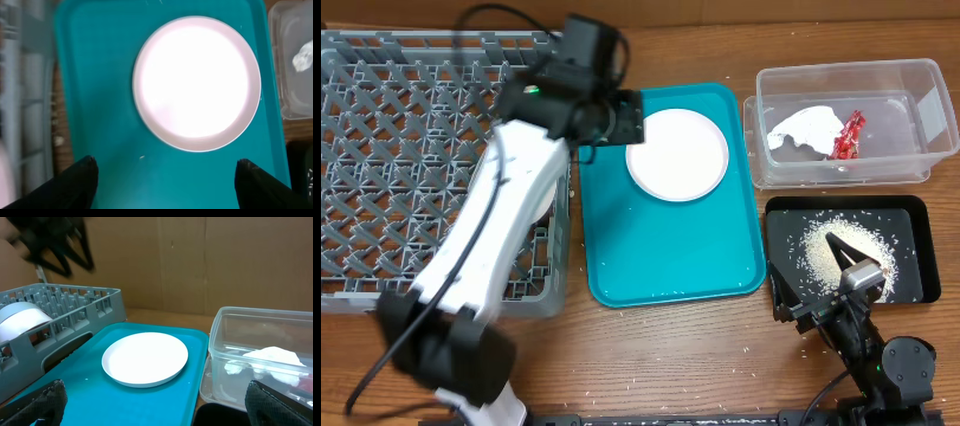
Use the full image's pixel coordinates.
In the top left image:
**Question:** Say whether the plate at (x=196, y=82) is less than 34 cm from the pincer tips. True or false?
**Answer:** True

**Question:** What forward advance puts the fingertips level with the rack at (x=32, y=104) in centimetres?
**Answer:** 12.1

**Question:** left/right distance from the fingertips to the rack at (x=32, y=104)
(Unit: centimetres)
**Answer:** left: 14.1

